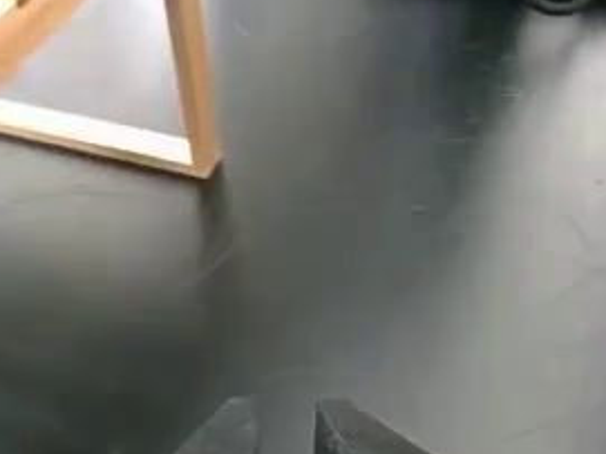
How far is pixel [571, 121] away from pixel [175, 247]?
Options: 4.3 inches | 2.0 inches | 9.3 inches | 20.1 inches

9.3 inches

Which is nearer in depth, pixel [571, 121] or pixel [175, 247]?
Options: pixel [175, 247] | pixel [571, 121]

pixel [175, 247]

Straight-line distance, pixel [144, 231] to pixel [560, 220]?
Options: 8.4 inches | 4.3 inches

8.4 inches

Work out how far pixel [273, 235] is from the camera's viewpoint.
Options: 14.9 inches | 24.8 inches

14.9 inches

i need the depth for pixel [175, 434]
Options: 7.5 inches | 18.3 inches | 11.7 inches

11.7 inches

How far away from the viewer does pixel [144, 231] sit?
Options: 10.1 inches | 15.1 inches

15.1 inches

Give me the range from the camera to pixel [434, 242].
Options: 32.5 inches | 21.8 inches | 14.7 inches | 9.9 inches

14.7 inches

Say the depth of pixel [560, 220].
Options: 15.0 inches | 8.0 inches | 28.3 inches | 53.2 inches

15.0 inches

